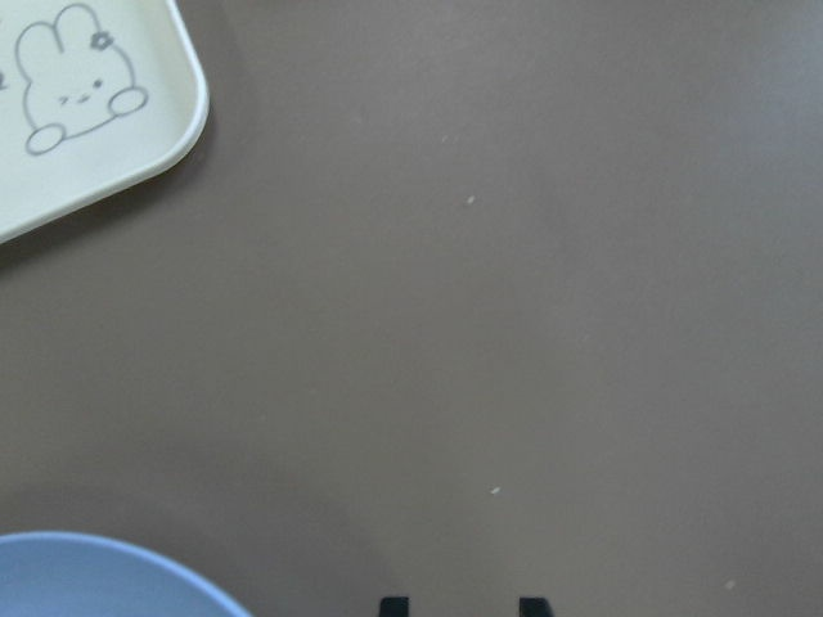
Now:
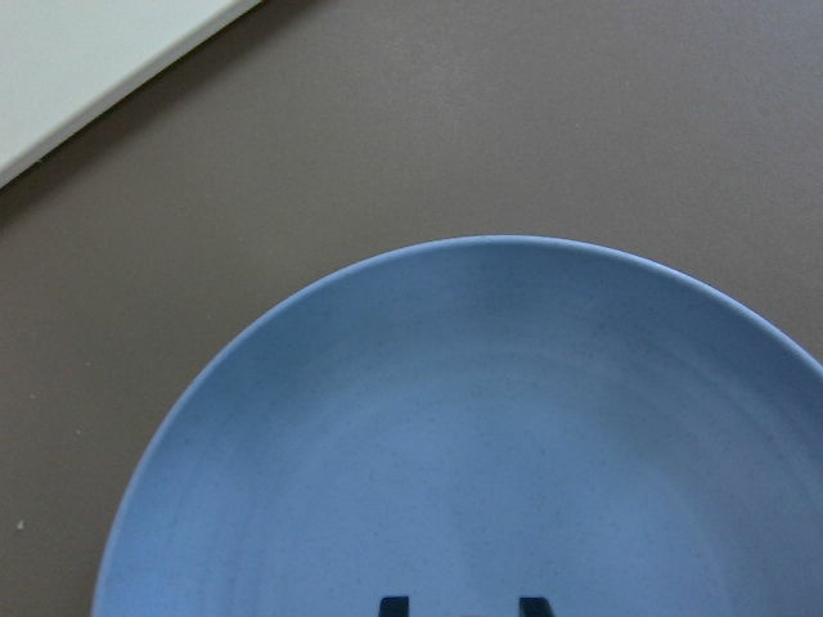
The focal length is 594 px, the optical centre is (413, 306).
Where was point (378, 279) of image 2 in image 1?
[11, 555]
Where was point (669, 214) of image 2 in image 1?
[283, 530]
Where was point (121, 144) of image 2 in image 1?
out of view
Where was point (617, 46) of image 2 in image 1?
[292, 368]
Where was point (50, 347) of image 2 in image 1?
out of view
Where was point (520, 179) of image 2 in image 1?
[181, 464]
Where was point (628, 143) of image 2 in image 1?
[272, 459]
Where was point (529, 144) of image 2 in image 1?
[197, 436]
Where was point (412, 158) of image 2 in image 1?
[104, 419]
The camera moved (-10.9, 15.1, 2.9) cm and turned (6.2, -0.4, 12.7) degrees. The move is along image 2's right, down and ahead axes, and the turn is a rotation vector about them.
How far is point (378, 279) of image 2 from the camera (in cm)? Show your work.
In image 1: (11, 555)
Lens distortion: small
With the camera's turn undone = (11, 555) rotated by (-6.2, 0.4, -12.7) degrees = (68, 722)
Shift in y = 722 - 279 = 443 px
Pixels from centre = 722 - 306 = 416 px
Depth = (focal length · move down - pixels from centre · move ahead) / shift = (594 · 15.1 - 416 · 2.9) / 443 = (8969.4 - 1206.4) / 443 = 7763 / 443 = 17.5 cm
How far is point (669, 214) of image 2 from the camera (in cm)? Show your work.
In image 1: (283, 530)
Lens distortion: small
With the camera's turn undone = (283, 530) rotated by (-6.2, 0.4, -12.7) degrees = (343, 630)
Shift in y = 630 - 214 = 416 px
Pixels from centre = 630 - 306 = 324 px
Depth = (focal length · move down - pixels from centre · move ahead) / shift = (594 · 15.1 - 324 · 2.9) / 416 = (8969.4 - 939.6) / 416 = 8029.8 / 416 = 19.3 cm
